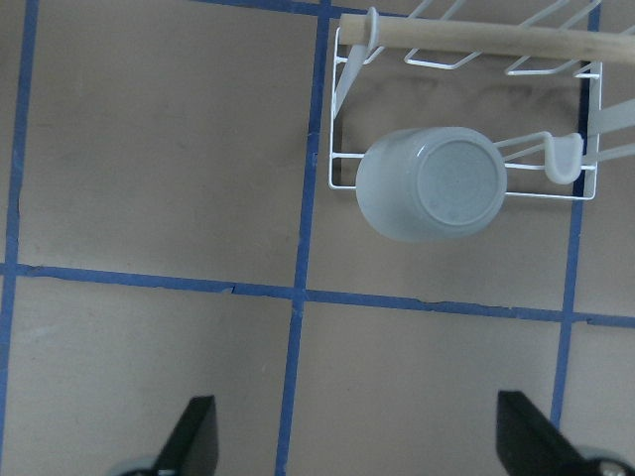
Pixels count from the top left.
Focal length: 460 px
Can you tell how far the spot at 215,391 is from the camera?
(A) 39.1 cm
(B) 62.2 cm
(A) 39.1 cm
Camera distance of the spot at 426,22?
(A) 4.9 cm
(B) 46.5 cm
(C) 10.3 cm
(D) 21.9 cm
(D) 21.9 cm
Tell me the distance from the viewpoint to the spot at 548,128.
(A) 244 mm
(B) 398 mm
(B) 398 mm
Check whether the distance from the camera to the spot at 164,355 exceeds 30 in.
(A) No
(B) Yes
(A) No
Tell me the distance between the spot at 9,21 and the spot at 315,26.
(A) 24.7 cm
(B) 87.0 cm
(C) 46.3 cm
(A) 24.7 cm
